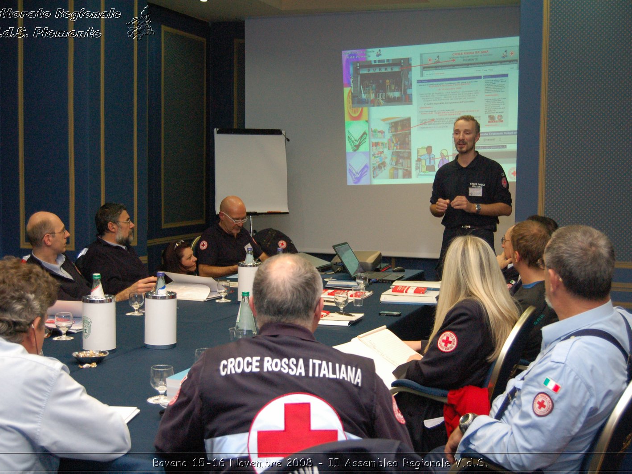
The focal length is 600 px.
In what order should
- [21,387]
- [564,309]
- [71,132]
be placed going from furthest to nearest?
[71,132] → [564,309] → [21,387]

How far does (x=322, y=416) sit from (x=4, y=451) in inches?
27.2

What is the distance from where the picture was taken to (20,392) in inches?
51.3

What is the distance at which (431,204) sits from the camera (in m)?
4.91

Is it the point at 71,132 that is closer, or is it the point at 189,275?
the point at 189,275

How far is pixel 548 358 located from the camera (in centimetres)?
154

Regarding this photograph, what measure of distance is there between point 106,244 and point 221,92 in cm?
389

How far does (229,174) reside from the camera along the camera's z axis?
6715 mm

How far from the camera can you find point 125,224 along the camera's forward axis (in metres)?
3.86

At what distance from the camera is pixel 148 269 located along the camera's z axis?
21.1 ft

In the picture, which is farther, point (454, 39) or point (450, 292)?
point (454, 39)

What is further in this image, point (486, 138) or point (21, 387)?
point (486, 138)

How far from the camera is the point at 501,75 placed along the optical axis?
5.90 meters

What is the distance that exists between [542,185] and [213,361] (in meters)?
3.26

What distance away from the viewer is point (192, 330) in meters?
2.65

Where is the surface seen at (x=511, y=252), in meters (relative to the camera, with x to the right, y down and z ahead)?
(0.88, 0.07, 2.72)

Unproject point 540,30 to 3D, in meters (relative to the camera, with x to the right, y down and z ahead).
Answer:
(1.47, -1.36, 3.97)

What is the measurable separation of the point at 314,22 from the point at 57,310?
4852mm

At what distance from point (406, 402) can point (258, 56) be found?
5406mm

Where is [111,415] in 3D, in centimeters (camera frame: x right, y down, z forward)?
(-47, 41, 139)

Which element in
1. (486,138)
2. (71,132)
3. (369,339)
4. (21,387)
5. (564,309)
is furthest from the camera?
(486,138)

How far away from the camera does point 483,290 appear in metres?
2.21

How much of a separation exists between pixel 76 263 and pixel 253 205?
3.02 meters
